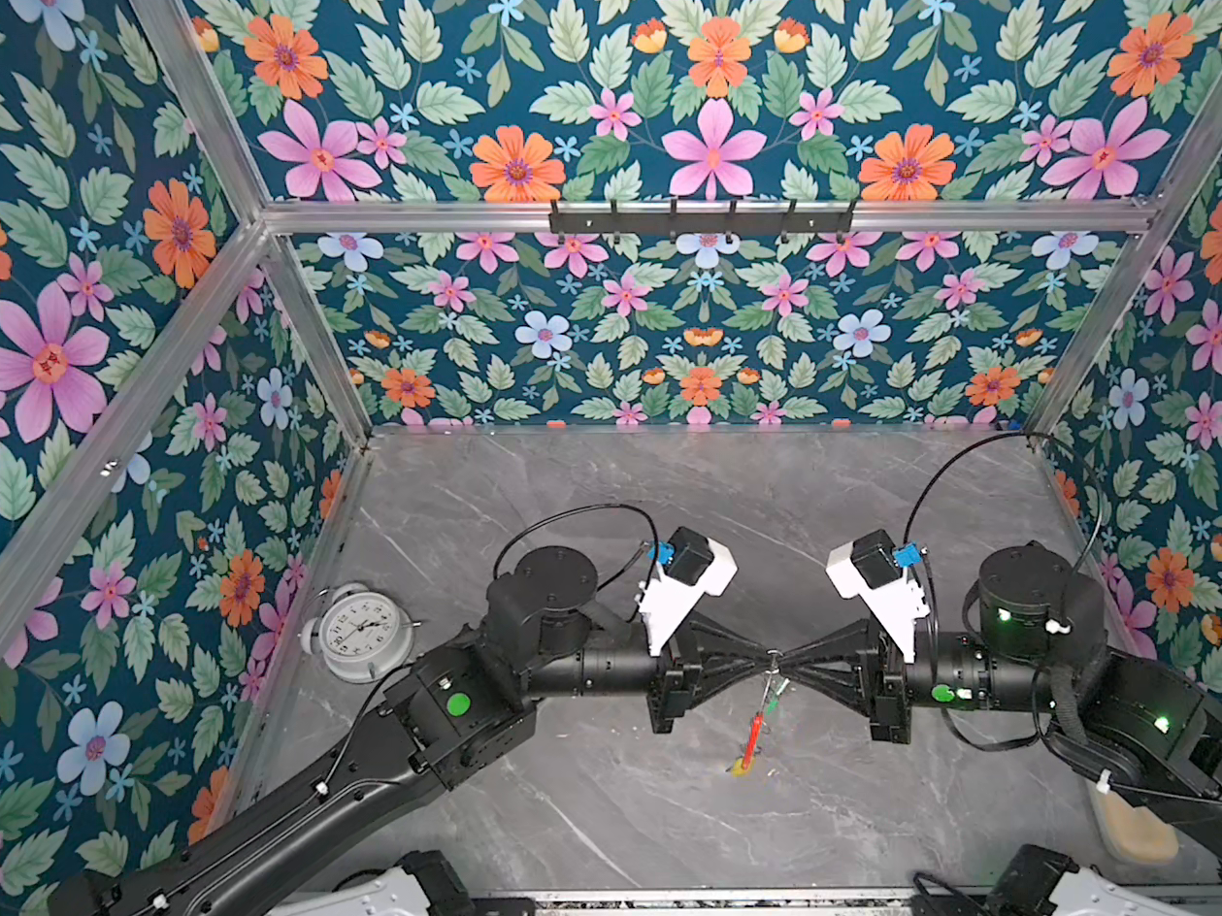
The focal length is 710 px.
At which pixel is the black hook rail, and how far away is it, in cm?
(795, 220), 93.3 cm
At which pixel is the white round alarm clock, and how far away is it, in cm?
(360, 634), 94.0 cm
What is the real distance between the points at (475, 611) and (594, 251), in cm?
53.9
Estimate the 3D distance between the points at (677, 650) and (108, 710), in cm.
62.6
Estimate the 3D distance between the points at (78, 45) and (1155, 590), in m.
1.408
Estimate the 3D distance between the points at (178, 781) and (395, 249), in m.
0.728
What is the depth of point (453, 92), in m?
0.838
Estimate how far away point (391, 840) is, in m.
0.819
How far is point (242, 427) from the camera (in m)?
0.954
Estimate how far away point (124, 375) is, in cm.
74.0
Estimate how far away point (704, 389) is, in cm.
121.2
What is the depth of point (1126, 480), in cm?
104.9
